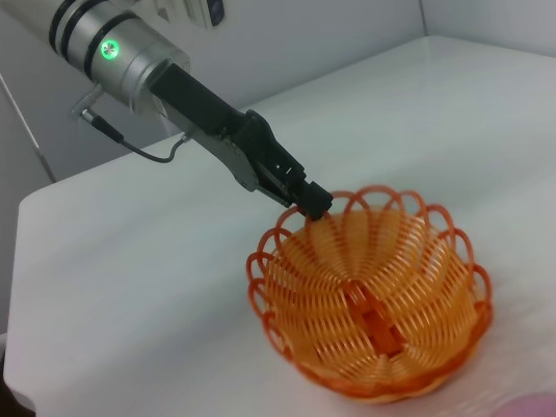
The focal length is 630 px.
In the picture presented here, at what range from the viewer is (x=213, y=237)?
0.541 meters

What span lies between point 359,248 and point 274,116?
39.2 cm

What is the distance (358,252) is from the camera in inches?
16.47

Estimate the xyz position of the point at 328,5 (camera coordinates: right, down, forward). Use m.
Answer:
(0.068, -0.272, 0.846)

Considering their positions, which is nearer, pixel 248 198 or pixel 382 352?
pixel 382 352

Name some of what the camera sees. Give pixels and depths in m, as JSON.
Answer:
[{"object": "grip", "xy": [312, 202], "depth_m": 0.423}, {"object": "basket", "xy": [369, 290], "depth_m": 0.392}]

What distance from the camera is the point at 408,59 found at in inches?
32.31

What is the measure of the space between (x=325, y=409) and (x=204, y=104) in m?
0.191

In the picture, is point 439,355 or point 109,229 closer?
point 439,355

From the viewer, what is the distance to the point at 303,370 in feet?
1.016

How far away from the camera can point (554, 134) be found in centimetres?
51.8

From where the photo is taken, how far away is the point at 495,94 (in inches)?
24.82

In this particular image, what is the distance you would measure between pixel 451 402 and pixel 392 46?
674mm

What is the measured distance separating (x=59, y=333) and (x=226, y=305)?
13.3cm

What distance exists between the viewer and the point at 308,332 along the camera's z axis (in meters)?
0.362

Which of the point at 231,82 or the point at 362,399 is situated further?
the point at 231,82

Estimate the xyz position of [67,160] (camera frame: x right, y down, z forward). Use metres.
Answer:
(-0.386, -0.088, 1.170)

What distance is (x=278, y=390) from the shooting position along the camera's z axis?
35.2cm
